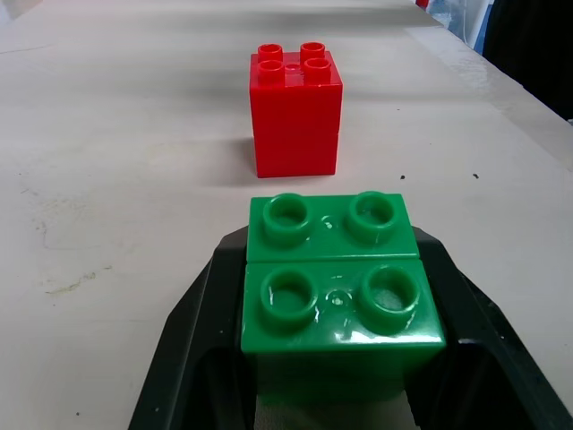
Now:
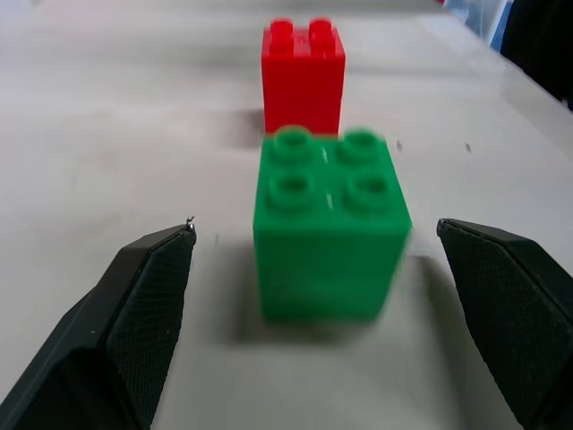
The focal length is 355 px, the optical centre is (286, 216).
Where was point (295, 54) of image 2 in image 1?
[287, 84]
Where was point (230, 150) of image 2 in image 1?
[219, 188]
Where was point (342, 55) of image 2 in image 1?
[338, 85]
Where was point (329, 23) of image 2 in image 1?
[322, 48]
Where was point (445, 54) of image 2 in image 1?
[441, 70]
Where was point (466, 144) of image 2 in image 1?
[474, 175]
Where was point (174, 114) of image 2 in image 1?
[158, 146]
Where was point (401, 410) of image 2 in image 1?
out of view
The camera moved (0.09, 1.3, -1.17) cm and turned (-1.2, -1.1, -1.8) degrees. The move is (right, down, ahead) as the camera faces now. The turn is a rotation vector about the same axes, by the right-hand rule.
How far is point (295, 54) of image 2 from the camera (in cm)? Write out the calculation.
Match in image 1: (287, 84)
Lens distortion: small
With the camera's turn undone = (287, 84) rotated by (1.2, 1.1, 1.8) degrees = (298, 76)
Shift in y = 76 - 54 = 22 px
Pixels from centre = 76 - 216 = -140 px
Depth = (focal length × move down - pixels from centre × move ahead) / shift = (355 × 1.3 - (-140) × (-1.17)) / 22 = (461.5 - 163.8) / 22 = 297.7 / 22 = 13.5 cm
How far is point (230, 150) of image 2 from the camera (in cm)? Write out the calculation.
Match in image 1: (219, 188)
Lens distortion: small
With the camera's turn undone = (219, 188) rotated by (1.2, 1.1, 1.8) degrees = (227, 179)
Shift in y = 179 - 150 = 29 px
Pixels from centre = 179 - 216 = -37 px
Depth = (focal length × move down - pixels from centre × move ahead) / shift = (355 × 1.3 - (-37) × (-1.17)) / 29 = (461.5 - 43.29) / 29 = 418.21 / 29 = 14.4 cm
